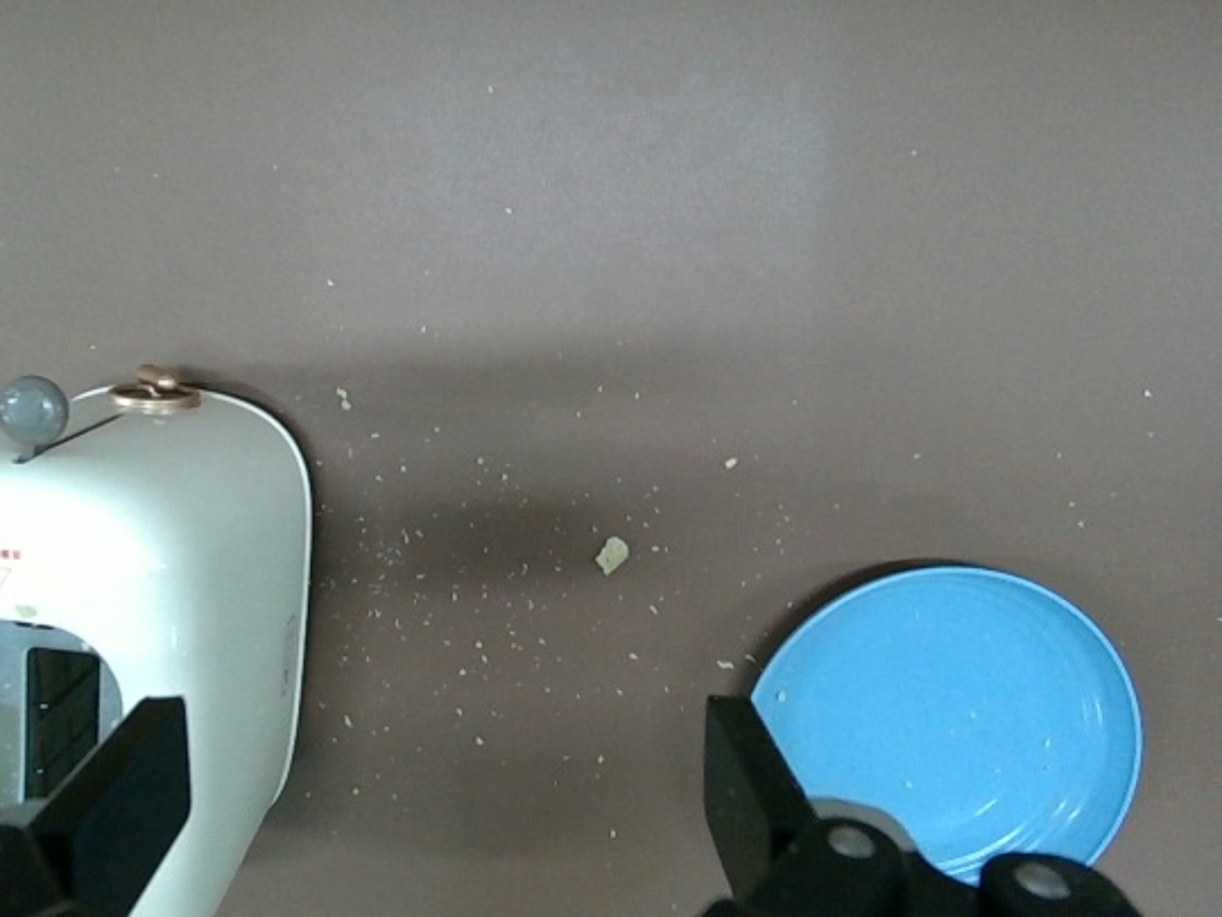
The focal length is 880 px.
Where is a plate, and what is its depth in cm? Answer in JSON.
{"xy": [958, 700], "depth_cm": 44.7}
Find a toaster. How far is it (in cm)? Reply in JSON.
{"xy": [114, 542], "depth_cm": 28.5}
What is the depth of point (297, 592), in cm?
41.9
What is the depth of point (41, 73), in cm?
41.7
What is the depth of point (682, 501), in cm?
44.0
